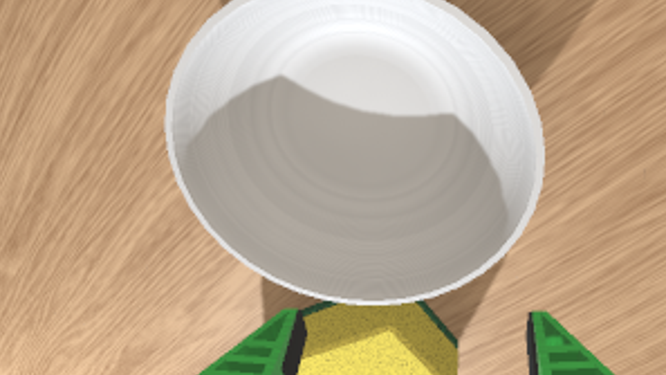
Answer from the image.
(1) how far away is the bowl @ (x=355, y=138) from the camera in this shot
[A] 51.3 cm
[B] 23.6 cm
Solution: [B] 23.6 cm
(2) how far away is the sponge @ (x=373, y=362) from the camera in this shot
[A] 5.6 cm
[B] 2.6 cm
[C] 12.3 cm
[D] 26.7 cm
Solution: [D] 26.7 cm
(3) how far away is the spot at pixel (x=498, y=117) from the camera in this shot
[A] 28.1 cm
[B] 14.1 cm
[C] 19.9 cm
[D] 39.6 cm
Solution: [C] 19.9 cm
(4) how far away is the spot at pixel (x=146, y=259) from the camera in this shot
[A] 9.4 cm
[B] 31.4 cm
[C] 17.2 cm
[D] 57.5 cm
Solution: [B] 31.4 cm
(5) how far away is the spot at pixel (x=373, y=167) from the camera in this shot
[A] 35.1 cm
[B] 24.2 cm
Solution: [B] 24.2 cm
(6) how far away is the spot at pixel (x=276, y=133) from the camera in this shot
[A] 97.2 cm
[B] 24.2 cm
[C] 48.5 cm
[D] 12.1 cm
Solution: [B] 24.2 cm
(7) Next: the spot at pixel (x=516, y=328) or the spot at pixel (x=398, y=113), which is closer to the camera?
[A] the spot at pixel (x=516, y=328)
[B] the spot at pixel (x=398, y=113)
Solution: [B] the spot at pixel (x=398, y=113)
